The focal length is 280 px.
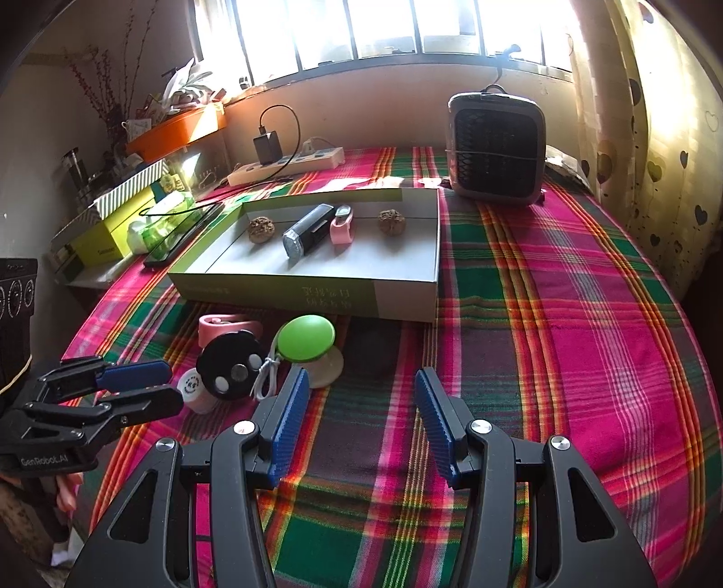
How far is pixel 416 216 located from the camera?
27.9 cm

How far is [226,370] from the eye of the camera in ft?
0.495

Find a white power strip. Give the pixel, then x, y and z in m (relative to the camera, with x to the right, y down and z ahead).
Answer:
[293, 168], at (-0.128, -0.260, 0.481)

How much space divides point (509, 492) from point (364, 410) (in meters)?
0.105

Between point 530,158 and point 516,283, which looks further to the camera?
point 530,158

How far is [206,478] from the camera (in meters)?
0.061

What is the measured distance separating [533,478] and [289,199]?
12.88 inches

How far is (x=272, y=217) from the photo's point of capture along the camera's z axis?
323 millimetres

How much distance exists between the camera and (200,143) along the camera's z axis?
0.517m

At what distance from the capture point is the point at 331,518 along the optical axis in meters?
0.105

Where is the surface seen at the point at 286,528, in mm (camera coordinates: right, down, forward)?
(-36, 112, 102)

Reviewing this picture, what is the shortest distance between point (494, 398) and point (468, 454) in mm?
82

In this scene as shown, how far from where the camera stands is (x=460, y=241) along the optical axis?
0.247 m

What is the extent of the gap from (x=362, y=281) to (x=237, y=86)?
740mm

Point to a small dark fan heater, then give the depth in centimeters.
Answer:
(497, 149), 24.1 centimeters

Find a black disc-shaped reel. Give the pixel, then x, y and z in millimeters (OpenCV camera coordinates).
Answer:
(232, 364), at (-77, 37, 153)

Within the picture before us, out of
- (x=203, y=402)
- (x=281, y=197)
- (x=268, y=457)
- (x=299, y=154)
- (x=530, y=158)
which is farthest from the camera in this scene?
(x=299, y=154)

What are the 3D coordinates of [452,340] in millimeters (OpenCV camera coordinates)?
(59, 23, 171)

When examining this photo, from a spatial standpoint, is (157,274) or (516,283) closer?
(516,283)

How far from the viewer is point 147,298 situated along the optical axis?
271 millimetres

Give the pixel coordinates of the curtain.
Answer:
(655, 136)
